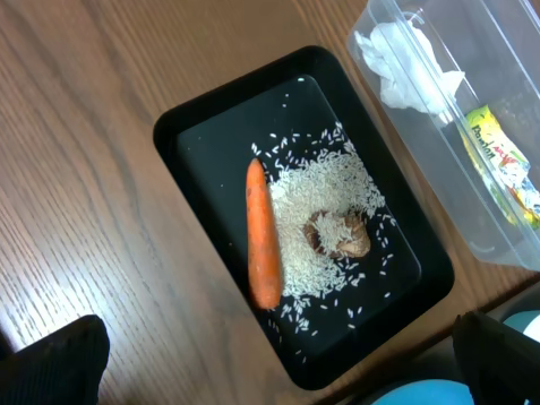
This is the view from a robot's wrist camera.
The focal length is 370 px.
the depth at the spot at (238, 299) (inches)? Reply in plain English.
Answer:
It's 13.5 inches away.
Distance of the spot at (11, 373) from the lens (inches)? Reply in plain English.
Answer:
About 2.6 inches from the camera.
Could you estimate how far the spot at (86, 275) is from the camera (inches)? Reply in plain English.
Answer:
It's 12.6 inches away.
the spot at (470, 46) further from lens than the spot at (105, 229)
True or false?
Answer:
True
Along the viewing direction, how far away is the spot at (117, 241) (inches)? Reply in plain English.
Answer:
It's roughly 12.9 inches from the lens.
